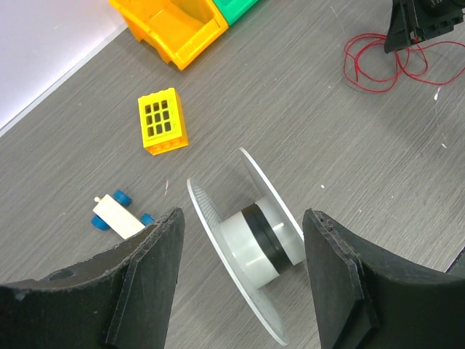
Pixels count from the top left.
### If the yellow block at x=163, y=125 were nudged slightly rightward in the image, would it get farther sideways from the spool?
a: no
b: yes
a: no

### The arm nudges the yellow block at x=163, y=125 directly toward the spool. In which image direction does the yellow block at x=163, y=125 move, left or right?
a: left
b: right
b: right

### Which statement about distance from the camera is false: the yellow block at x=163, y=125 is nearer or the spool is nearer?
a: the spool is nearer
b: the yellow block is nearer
b: the yellow block is nearer

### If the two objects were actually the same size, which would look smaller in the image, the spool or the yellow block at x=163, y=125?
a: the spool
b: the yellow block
b: the yellow block

